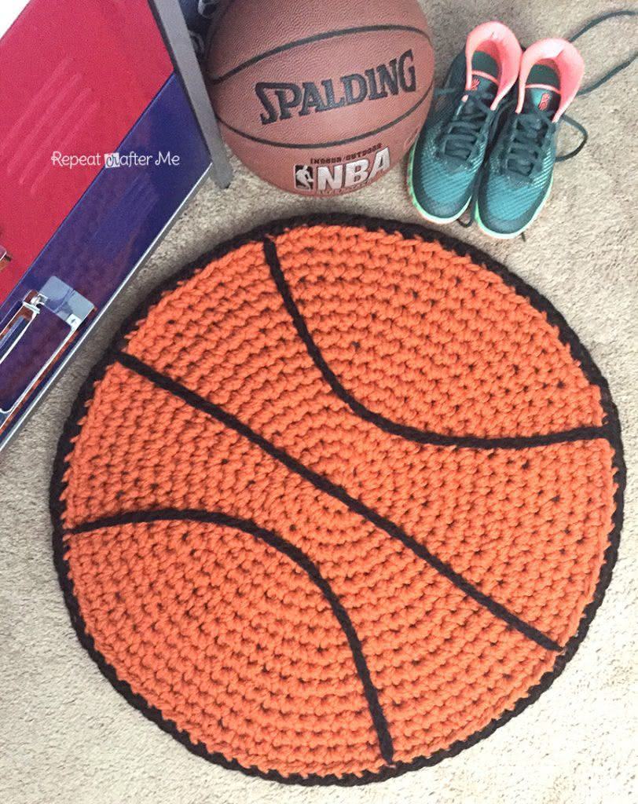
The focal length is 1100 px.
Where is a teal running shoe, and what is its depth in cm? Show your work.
Pixel: (462, 123)
Endpoints: (427, 220), (502, 23)
Apparent size = sqrt((502 - 427)**2 + (220 - 23)**2) = 211 px
True size ~ 26.0 cm
Depth = focal length * true size / apparent size = 1100 * 26.0 / 211 = 135.5 cm
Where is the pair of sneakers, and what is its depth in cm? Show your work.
Pixel: (495, 131)
Endpoints: (451, 221), (541, 39)
Apparent size = sqrt((541 - 451)**2 + (221 - 39)**2) = 203 px
True size ~ 25.0 cm
Depth = focal length * true size / apparent size = 1100 * 25.0 / 203 = 135.5 cm
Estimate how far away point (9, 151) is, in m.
1.042
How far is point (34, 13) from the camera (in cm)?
98.6
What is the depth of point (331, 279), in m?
1.366
